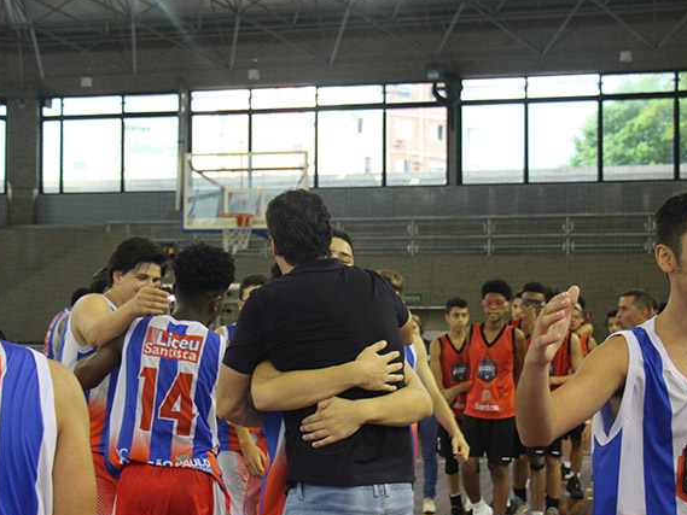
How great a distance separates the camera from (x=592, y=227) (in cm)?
1989

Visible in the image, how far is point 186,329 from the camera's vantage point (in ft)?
12.9

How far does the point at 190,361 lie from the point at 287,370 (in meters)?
1.20

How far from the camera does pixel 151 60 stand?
74.2 ft

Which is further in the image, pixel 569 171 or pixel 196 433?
pixel 569 171

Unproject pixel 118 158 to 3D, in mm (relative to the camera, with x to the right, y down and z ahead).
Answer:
(-5530, -2434, 22931)

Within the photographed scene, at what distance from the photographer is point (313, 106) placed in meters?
22.1

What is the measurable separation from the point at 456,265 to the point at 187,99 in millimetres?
7893

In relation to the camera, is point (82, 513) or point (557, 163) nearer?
point (82, 513)

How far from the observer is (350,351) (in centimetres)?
283

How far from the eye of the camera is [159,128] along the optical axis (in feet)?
74.5

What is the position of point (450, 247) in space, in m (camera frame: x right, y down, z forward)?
(2.33, -0.20, 20.35)

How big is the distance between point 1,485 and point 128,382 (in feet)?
7.39

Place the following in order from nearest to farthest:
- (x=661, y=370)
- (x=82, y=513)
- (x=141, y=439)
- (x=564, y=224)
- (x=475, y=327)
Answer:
(x=82, y=513)
(x=661, y=370)
(x=141, y=439)
(x=475, y=327)
(x=564, y=224)

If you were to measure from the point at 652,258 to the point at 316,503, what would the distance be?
16601 millimetres

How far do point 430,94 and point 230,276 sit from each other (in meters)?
17.9

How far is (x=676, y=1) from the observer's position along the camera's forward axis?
19770 mm

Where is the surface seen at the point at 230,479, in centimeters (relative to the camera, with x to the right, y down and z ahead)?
(-72, 142, 588)

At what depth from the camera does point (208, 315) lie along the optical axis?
4.06 meters

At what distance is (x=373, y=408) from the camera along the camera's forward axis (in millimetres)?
2780

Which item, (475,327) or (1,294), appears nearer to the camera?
(475,327)

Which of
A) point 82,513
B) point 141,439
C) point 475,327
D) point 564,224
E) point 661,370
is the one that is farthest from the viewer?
point 564,224

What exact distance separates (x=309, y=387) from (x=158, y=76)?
2086 cm
